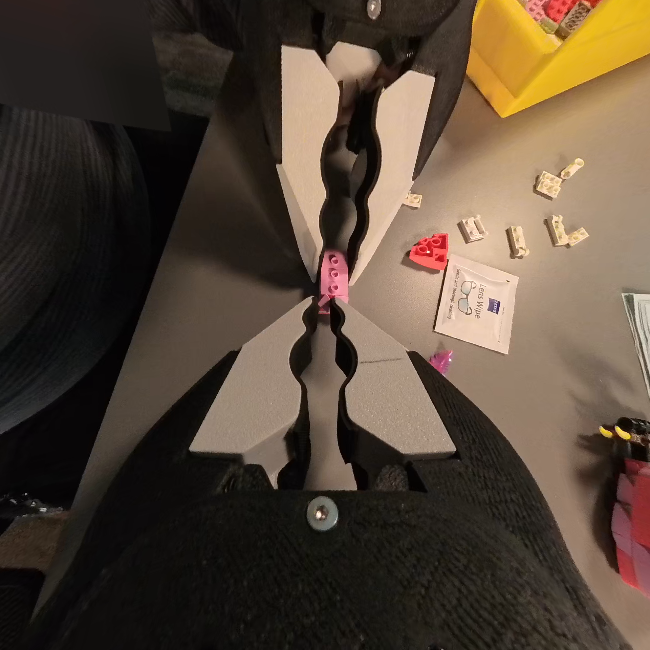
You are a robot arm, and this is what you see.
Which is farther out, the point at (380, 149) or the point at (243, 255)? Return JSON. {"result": "point at (243, 255)"}
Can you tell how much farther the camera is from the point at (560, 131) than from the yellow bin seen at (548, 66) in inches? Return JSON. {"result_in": 2.2}
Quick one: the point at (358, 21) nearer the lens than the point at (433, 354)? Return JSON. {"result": true}
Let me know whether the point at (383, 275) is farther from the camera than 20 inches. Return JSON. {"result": false}
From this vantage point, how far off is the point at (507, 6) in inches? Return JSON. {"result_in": 6.6}
